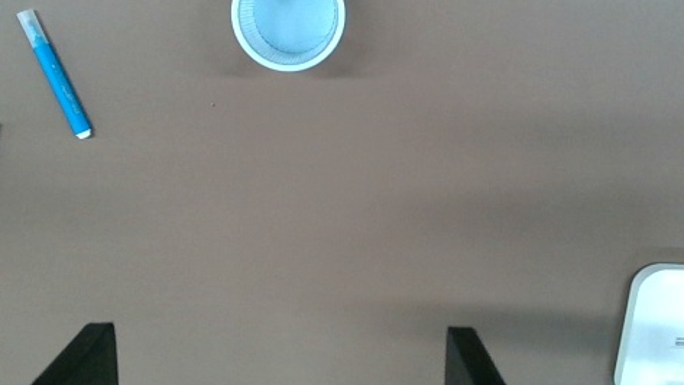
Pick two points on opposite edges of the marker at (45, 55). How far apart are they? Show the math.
True size ≈ 13.5 cm
Endpoints: (23, 10), (86, 137)
Apparent size = √((86 − 23)² + (137 − 10)²) = 142 px
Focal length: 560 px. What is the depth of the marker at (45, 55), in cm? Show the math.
Distance from the camera = focal length × true size / apparent size = 560 × 13.5 / 142 = 53.2 cm
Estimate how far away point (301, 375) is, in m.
0.63
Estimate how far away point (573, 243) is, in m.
0.59
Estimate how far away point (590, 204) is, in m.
0.58
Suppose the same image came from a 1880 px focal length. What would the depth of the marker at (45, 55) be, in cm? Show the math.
Distance from the camera = focal length × true size / apparent size = 1880 × 13.5 / 142 = 178.7 cm
